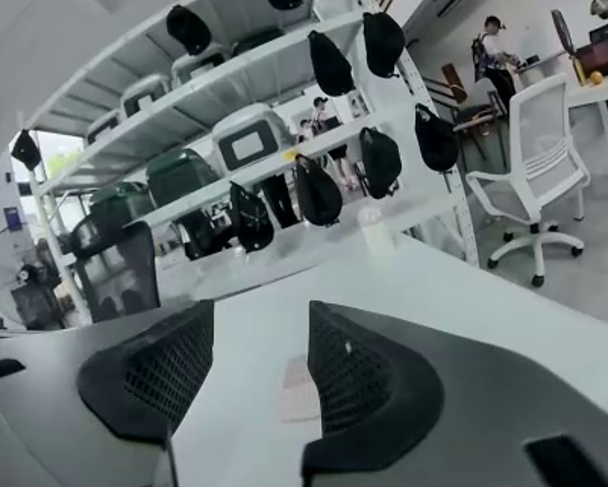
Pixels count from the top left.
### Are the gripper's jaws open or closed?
Open.

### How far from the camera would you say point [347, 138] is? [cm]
Around 80.1 centimetres.

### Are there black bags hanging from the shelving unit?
Yes, several of them.

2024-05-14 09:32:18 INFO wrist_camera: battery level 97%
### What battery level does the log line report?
97%

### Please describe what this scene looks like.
A gripper with two dark, textured fingers reaches over a white table in a bright indoor workspace. Behind it, a white shelving unit holds bulky cases and has black bags hanging from it. A white office chair stands off to the right, and a few people are in the background.

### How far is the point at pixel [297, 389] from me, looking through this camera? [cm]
Maybe 33.9 centimetres.

